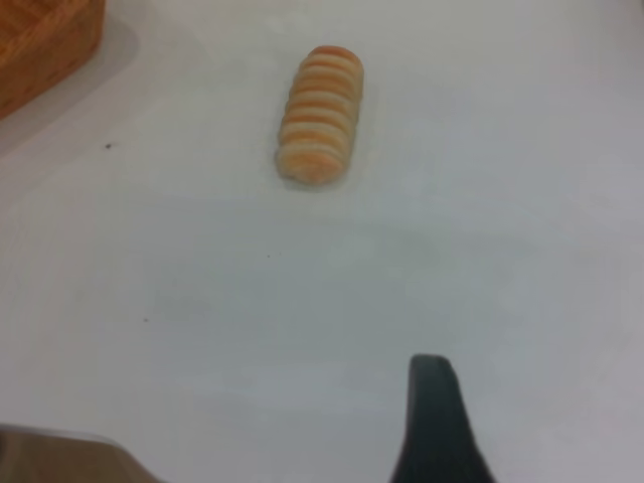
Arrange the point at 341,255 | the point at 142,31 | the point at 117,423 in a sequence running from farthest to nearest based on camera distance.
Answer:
the point at 142,31, the point at 341,255, the point at 117,423

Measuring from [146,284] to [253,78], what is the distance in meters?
0.230

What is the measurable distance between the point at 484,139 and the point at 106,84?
13.66 inches

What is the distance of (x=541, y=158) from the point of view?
544mm

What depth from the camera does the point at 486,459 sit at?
408 mm

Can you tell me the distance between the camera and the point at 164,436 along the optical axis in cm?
40.4

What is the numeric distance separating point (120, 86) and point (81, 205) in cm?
13.4

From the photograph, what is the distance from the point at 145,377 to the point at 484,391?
236mm

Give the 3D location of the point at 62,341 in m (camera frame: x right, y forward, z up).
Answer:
(-0.178, 0.434, -0.067)

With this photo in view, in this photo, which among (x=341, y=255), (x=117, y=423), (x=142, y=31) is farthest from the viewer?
(x=142, y=31)

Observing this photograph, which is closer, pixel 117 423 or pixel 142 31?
pixel 117 423

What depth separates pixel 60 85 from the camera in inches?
22.00

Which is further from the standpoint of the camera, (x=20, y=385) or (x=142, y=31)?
(x=142, y=31)

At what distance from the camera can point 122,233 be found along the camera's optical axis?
1.582ft

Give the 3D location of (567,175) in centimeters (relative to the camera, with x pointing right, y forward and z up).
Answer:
(21.8, 53.6, 6.2)

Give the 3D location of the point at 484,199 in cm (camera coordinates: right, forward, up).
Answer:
(14.2, 51.8, 4.0)

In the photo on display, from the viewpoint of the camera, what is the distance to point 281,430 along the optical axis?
410 mm

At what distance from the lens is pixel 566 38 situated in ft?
2.065

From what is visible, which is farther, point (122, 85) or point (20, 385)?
point (122, 85)

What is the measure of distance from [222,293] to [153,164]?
138 millimetres

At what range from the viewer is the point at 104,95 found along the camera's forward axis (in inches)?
21.91

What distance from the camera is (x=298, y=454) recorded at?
0.403 m

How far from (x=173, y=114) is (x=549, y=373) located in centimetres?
37.7
